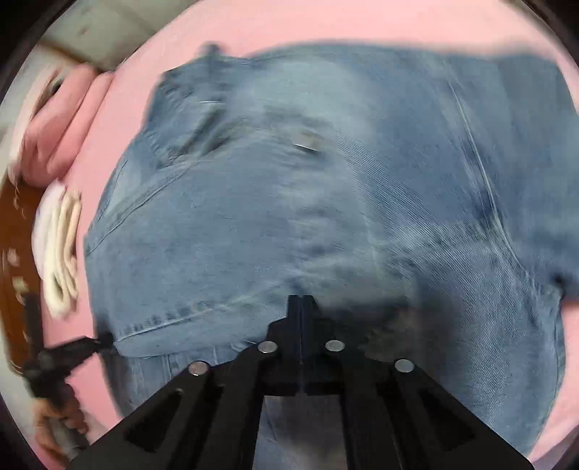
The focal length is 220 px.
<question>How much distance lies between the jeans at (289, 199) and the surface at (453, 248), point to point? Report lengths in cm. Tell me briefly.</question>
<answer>About 9.6 cm, straight-line.</answer>
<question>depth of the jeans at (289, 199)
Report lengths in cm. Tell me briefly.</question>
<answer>That's 12.6 cm.</answer>
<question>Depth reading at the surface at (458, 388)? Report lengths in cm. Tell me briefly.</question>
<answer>Approximately 7.9 cm.</answer>
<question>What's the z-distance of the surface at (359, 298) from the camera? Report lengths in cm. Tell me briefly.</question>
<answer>Depth: 10.9 cm.</answer>
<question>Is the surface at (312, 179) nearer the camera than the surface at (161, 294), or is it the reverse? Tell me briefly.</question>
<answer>The surface at (312, 179).</answer>
